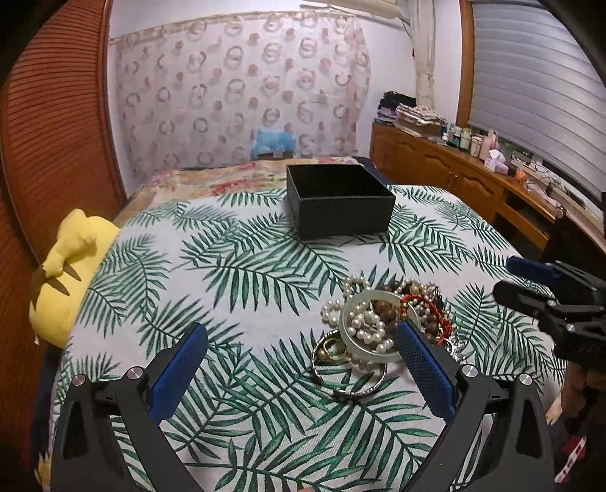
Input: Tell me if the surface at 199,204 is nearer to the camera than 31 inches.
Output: yes
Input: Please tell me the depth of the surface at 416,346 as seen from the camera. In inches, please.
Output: I'd say 3.5 inches.
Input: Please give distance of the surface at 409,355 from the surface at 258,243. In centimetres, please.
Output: Close to 23.1 centimetres.
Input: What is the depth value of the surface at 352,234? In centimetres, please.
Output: 30.9 centimetres from the camera.
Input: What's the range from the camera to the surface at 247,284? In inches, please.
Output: It's about 9.3 inches away.
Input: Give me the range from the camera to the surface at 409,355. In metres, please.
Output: Looks like 0.094 metres.
